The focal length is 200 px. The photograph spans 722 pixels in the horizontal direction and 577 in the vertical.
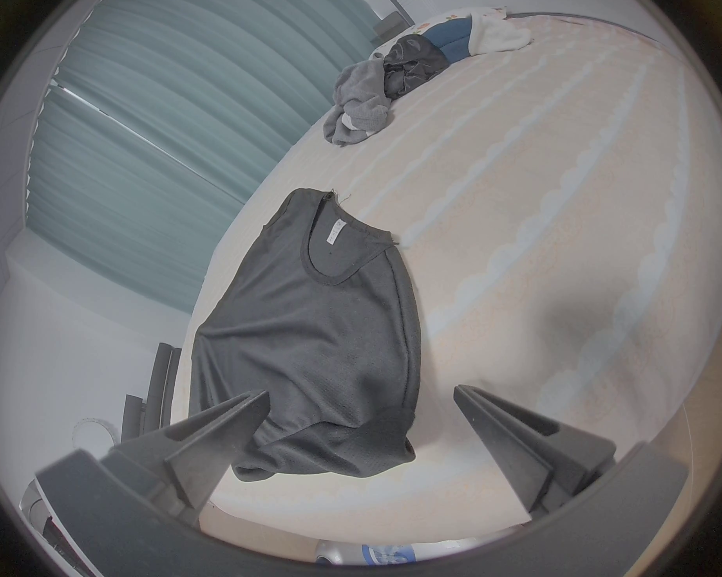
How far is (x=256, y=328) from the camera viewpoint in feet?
0.88

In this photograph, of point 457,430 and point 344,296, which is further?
point 344,296

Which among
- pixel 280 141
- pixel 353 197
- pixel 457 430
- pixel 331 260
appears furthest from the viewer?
pixel 280 141

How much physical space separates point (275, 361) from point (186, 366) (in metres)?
0.64

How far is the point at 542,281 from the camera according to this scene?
0.09 m

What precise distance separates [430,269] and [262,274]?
29.3cm

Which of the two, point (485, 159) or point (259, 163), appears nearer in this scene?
point (485, 159)

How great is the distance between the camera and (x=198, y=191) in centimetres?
120.3

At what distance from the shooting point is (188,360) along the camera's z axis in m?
0.54

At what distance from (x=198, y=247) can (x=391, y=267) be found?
2068 mm

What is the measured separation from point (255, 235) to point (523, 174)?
578mm

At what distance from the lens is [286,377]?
184mm

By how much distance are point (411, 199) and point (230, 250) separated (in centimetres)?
78.3

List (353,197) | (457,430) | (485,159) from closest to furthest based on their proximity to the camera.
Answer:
1. (457,430)
2. (485,159)
3. (353,197)

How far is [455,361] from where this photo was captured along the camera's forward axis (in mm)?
108

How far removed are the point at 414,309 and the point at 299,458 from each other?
136 millimetres

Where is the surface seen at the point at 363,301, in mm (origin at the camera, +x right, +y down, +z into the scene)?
(2, 10, 166)

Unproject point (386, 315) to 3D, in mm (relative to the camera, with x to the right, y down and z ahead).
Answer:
(19, 19, 145)

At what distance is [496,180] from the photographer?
0.13 meters

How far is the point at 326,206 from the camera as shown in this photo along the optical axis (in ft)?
0.92

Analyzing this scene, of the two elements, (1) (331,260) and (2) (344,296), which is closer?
(2) (344,296)

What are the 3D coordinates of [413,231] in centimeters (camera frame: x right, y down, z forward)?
(4.5, -4.9, 16.7)

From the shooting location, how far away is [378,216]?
20.4cm
